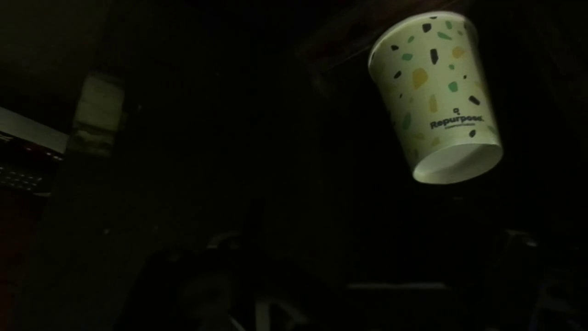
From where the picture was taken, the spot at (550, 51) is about 200 millimeters away.
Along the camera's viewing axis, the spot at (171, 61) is 215 millimeters out.
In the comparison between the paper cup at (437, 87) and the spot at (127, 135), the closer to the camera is the spot at (127, 135).
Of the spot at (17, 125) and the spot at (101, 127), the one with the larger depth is the spot at (17, 125).
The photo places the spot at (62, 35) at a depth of 267 millimeters.
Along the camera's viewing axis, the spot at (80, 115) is 160 millimeters out.
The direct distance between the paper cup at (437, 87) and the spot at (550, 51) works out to 65 millimeters.
